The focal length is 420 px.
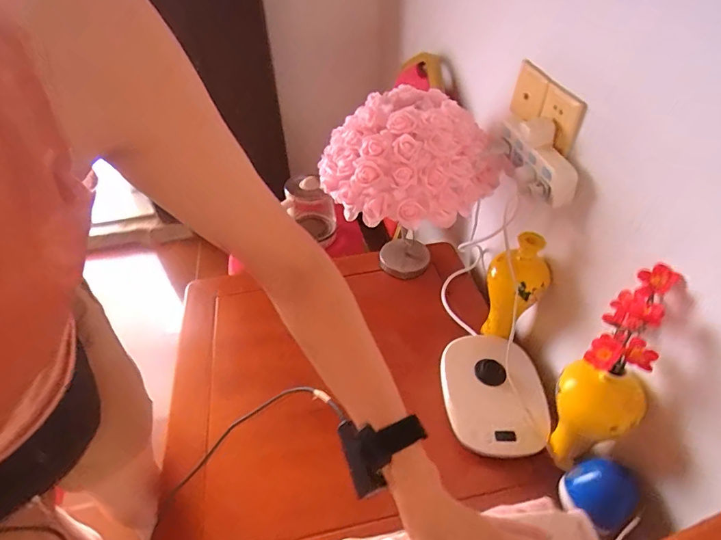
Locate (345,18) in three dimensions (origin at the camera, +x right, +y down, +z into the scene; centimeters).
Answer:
(-4.9, -84.3, 140.2)

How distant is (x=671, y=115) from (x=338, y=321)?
467 millimetres

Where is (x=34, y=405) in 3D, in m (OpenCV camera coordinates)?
(-0.320, 0.133, 0.412)

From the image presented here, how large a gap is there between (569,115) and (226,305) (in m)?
0.74

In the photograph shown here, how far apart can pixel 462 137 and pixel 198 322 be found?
651mm

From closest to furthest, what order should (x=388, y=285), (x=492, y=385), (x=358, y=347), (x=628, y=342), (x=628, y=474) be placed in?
(x=358, y=347) < (x=628, y=342) < (x=628, y=474) < (x=492, y=385) < (x=388, y=285)

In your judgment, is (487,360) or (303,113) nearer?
(487,360)

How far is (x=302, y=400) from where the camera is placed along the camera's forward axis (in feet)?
2.34

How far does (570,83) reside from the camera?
2.097 feet

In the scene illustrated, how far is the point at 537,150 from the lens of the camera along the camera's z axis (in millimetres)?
629

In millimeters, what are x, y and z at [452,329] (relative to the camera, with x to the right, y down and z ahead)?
(184, 120, 838)

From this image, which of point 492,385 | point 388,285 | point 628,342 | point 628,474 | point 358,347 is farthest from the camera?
point 388,285

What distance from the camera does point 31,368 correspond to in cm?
29.5

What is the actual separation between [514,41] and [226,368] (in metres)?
0.77

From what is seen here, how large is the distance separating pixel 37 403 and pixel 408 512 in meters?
0.37

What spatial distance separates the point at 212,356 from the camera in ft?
2.71

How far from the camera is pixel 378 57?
136.7 centimetres

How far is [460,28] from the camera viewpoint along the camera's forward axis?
0.93 metres

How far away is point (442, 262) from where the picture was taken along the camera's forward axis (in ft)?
3.31

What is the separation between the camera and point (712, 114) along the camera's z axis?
0.47m

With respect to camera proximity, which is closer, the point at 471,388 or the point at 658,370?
the point at 658,370

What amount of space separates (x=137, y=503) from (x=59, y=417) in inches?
10.94
